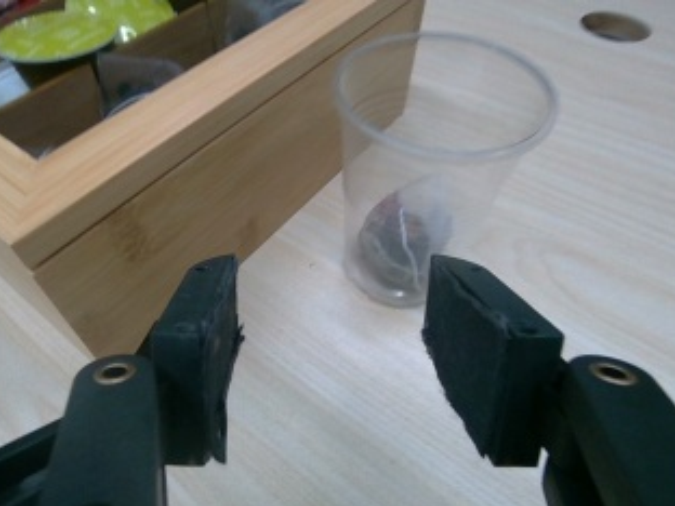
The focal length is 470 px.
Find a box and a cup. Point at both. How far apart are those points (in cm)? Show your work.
Box: pixel (169, 184), depth ≈ 15.7 cm
Cup: pixel (446, 102), depth ≈ 18.4 cm
Gap in the image plane ≈ 10.8 cm
Depth gap = 18.4 - 15.7 = 2.7 cm
Total distance = √(gap in the image plane² + depth gap²) = √(10.8² + 2.7²) = 11.1 cm
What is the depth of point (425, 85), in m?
0.18
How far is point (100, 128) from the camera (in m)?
0.15
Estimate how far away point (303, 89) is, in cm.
19.4
